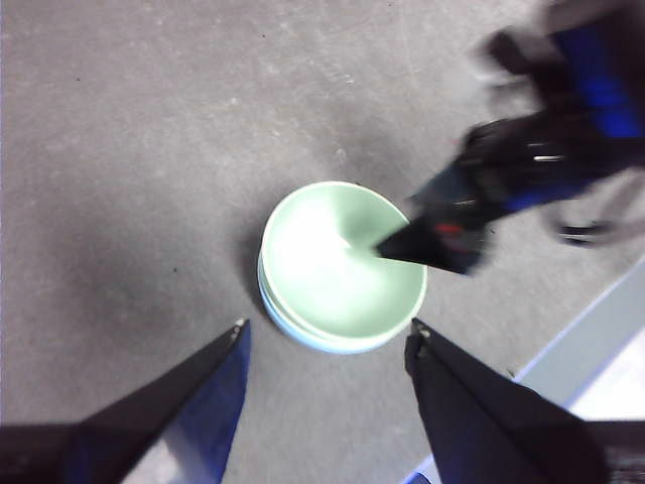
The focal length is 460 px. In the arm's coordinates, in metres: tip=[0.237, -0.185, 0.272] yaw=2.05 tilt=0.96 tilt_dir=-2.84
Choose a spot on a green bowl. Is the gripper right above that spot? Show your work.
Green bowl: at (330, 282)
Where the gripper would land: (246, 463)
Offset right in the image ~ 0.060 m
Offset up in the image ~ 0.148 m
Image right, in the arm's axes = (cos(yaw), sin(yaw)) = (cos(2.05), sin(2.05)) = (-0.461, 0.887)
Image up, in the arm's axes = (-sin(yaw), cos(yaw)) = (-0.887, -0.461)
Move = offset right * image right + offset up * image up = 0.060 * (-0.461, 0.887) + 0.148 * (-0.887, -0.461) = (-0.159, -0.015) m
Target = tip + move = (0.237, -0.185) + (-0.159, -0.015) = (0.078, -0.200) m
Distance to move = sqrt((-0.159)**2 + (-0.015)**2) = 0.160 m
Lined up (within 0.02 m)? 0.160 >= 0.02, so no
